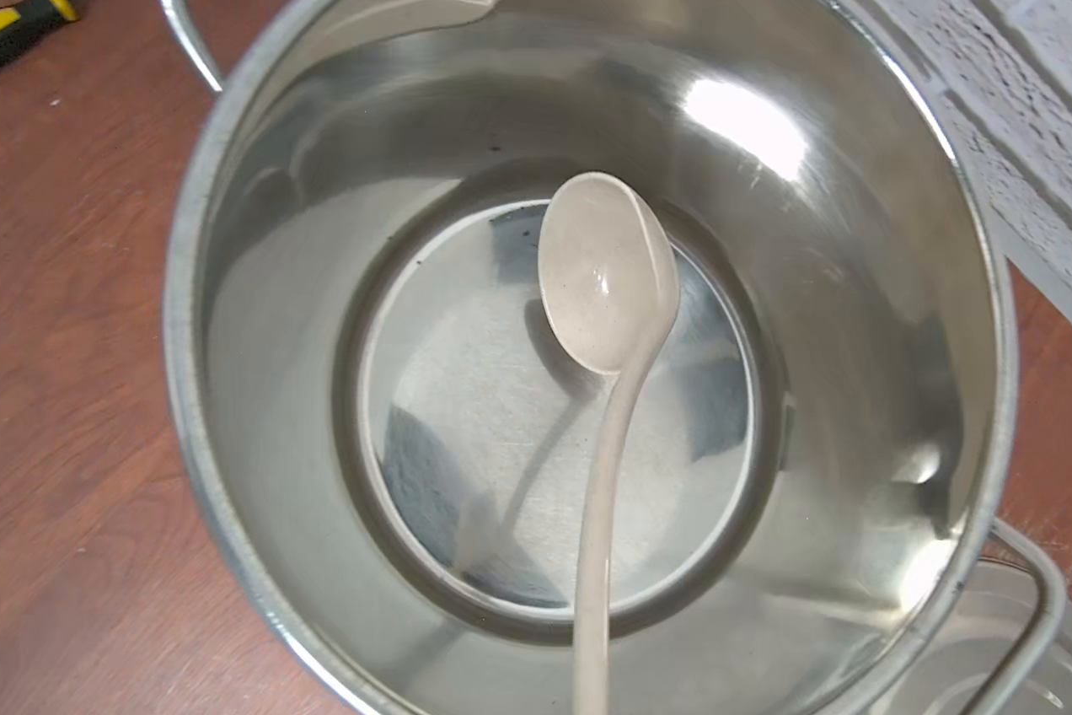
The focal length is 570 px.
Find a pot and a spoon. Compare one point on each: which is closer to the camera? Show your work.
Pot: pixel (388, 408), depth: about 31.1 cm
Spoon: pixel (607, 271), depth: about 26.0 cm
Comparison: 26.0 < 31.1
Answer: spoon
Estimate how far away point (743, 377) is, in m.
0.35
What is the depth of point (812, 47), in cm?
20.9
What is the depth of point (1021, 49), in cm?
33.8
